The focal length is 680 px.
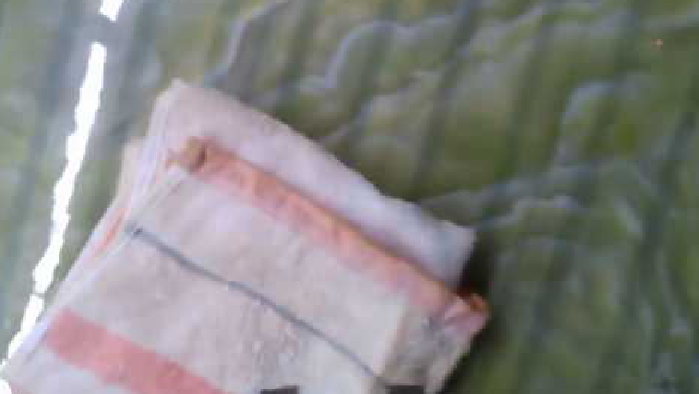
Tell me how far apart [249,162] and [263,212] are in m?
0.024

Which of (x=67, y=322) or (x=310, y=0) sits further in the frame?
(x=310, y=0)

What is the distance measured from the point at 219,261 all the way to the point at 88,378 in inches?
3.19

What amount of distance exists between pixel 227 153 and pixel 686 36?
0.235 m

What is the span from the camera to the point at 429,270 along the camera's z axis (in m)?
0.317

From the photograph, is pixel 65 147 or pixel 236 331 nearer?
pixel 236 331

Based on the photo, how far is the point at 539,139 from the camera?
0.351 metres

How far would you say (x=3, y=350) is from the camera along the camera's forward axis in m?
0.371

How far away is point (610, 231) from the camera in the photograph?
350 millimetres

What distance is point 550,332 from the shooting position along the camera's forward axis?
0.353 m

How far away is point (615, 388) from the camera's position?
13.85 inches

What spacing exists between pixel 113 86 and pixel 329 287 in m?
0.160

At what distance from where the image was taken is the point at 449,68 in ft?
1.158

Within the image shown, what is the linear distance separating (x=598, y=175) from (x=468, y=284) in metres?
0.086

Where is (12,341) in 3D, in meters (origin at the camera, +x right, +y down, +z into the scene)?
(-0.182, 0.078, 0.370)

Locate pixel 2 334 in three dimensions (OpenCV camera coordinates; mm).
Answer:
(-188, 74, 371)

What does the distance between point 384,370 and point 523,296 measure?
0.290 feet

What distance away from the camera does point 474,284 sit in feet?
1.164

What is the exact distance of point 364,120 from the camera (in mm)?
356

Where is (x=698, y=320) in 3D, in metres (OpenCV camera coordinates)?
(0.178, 0.063, 0.348)

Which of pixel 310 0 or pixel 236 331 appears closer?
pixel 236 331
